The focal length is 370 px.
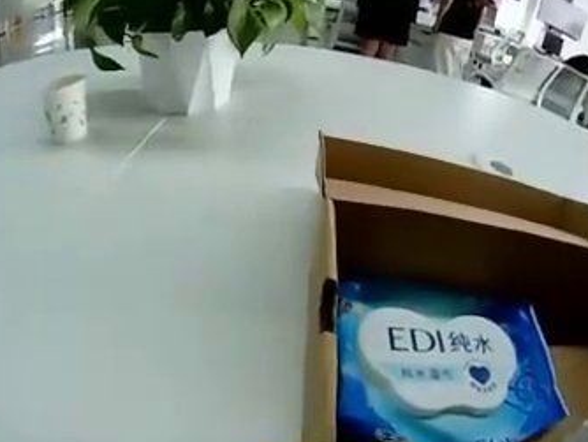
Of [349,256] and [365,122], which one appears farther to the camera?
[365,122]

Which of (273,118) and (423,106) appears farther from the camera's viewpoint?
(423,106)

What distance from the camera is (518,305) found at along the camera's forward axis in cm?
23.0

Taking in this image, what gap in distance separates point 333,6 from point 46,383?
10.906 feet

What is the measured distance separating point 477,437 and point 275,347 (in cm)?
13.9

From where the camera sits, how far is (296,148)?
0.453m

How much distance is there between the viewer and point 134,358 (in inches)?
8.45

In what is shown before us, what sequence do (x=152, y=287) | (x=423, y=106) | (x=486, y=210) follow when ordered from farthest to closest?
(x=423, y=106) > (x=486, y=210) > (x=152, y=287)

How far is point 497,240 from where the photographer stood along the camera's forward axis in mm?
216

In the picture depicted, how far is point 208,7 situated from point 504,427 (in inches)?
19.96

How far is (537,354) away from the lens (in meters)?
0.201

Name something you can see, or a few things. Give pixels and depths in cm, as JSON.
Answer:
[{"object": "round white table", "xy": [16, 307], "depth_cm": 23.3}, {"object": "open brown cardboard shoe box", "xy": [500, 245], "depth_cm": 21.7}, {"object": "white pot", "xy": [185, 74], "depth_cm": 47.0}]

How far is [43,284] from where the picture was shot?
10.01 inches

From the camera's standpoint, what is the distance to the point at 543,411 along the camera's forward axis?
0.172 meters

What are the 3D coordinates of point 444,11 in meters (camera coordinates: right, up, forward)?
(1.103, 1.698, 2.412)

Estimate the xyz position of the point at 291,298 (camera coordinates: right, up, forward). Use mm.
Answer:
(-2, -56, 266)

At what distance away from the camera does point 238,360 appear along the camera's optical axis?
22.2 centimetres

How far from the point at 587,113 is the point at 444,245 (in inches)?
162.96
